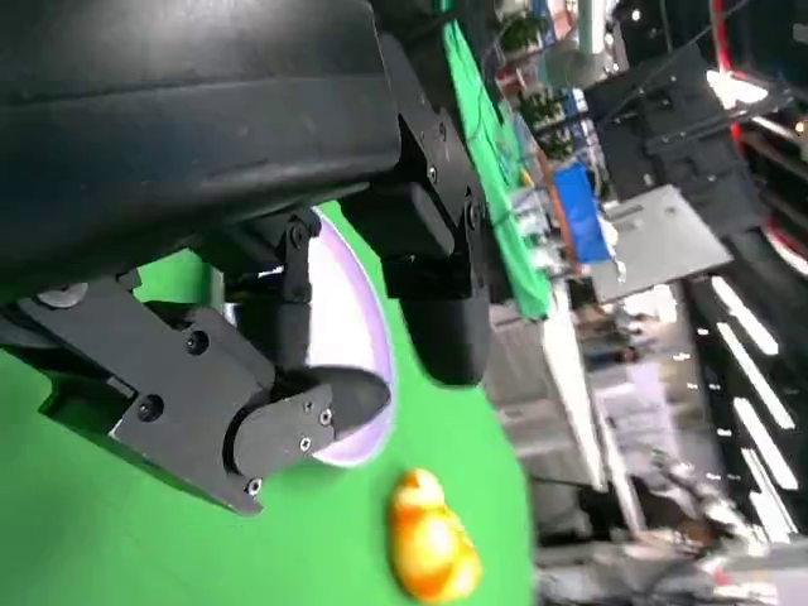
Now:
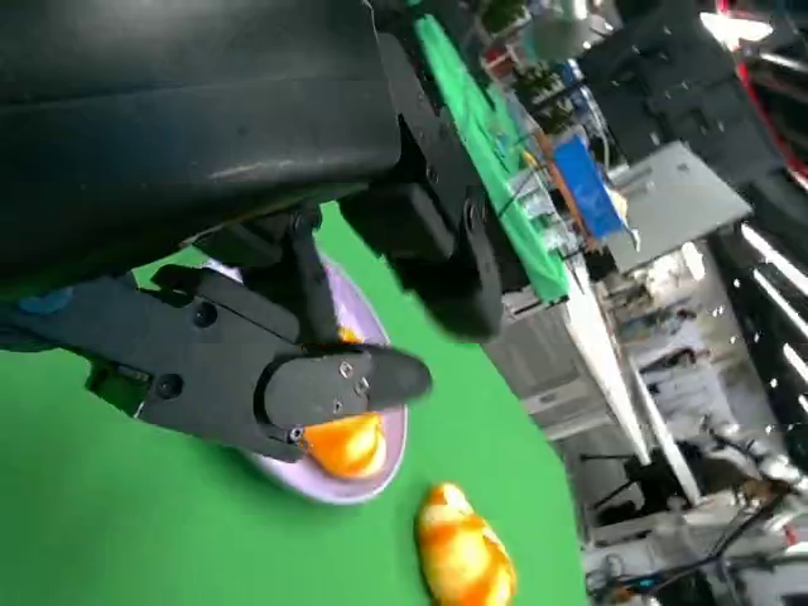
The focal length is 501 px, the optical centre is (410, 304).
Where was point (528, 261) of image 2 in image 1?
[515, 276]
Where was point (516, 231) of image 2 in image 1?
[509, 245]
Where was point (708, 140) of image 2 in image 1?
[697, 189]
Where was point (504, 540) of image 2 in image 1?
[469, 533]
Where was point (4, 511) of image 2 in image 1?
[21, 414]
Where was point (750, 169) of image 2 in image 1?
[730, 223]
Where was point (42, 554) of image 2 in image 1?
[51, 462]
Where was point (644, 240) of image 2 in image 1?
[629, 272]
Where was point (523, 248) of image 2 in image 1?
[512, 262]
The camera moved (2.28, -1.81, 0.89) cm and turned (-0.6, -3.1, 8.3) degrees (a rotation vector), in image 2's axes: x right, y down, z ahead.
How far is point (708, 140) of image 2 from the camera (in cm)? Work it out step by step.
Same point in image 1: (697, 189)
Lens distortion: small
Corrected for the turn = (697, 189) rotated by (0.6, 3.1, -8.3) degrees = (714, 136)
Parallax in x = 714 - 708 = 6 px, too small to triangulate
Depth ≈ 207.7 cm
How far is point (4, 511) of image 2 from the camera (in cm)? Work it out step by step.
Same point in image 1: (21, 414)
Lens distortion: small
Corrected for the turn = (21, 414) rotated by (0.6, 3.1, -8.3) degrees = (82, 455)
Parallax in x = 82 - 4 = 78 px
Pixels from centre = 82 - 410 = -328 px
Depth = (focal length * move right - pixels from centre * move ahead) / parallax = (501 * 2.28 - (-328) * 0.89) / 78 = (1142.28 - (-291.92)) / 78 = 1434.2 / 78 = 18.4 cm
